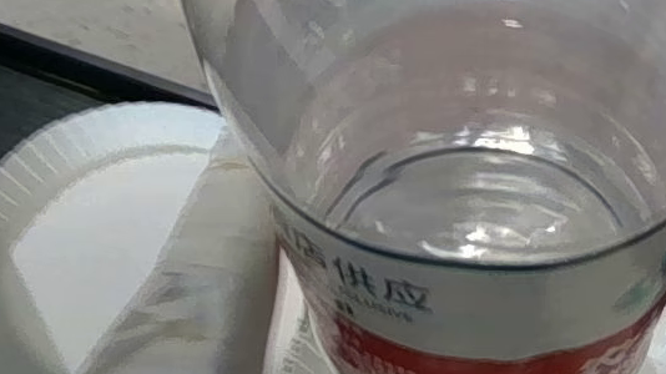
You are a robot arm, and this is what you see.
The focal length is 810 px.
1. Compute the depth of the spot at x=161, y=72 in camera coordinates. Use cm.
~26.1 centimetres
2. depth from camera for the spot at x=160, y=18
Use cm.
~27.3 centimetres
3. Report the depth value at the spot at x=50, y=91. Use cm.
~26.4 centimetres
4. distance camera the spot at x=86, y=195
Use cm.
~24.1 centimetres
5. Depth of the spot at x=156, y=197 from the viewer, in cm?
~23.9 centimetres
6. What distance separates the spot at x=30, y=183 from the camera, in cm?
~24.2 centimetres
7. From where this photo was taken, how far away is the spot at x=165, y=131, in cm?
~24.7 centimetres
